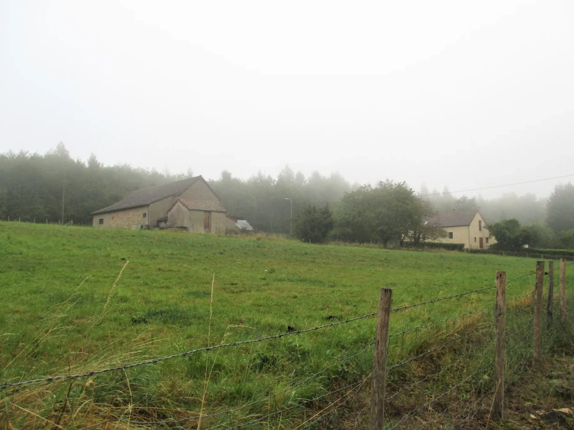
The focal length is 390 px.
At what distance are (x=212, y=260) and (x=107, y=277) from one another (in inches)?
246

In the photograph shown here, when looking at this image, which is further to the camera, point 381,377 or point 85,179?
point 85,179

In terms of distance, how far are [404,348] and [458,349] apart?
105cm

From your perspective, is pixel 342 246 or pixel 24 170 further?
pixel 24 170

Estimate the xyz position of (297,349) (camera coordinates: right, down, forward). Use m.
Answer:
(0.14, 1.74, 5.01)

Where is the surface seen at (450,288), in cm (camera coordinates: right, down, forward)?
(551, 250, 1299)

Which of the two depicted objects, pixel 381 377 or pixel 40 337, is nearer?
pixel 381 377

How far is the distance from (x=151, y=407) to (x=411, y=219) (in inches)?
1795

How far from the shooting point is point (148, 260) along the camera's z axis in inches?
594

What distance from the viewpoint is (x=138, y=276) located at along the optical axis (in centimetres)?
1179

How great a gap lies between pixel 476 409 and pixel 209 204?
3766cm

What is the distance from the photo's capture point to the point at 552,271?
6.22 m

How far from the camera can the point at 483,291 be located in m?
12.3

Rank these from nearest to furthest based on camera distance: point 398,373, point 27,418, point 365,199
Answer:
point 27,418, point 398,373, point 365,199

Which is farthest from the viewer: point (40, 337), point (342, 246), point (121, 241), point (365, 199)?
point (365, 199)

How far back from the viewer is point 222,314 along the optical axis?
7780 mm

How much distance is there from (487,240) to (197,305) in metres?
64.1

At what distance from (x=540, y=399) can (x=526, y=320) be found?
254 centimetres

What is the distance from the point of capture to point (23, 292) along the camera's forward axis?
863cm

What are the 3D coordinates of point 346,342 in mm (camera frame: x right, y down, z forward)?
(873, 1875, 5688)

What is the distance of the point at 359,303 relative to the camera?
31.7ft

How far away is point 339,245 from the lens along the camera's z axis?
128ft

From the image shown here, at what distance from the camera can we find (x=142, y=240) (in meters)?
20.9
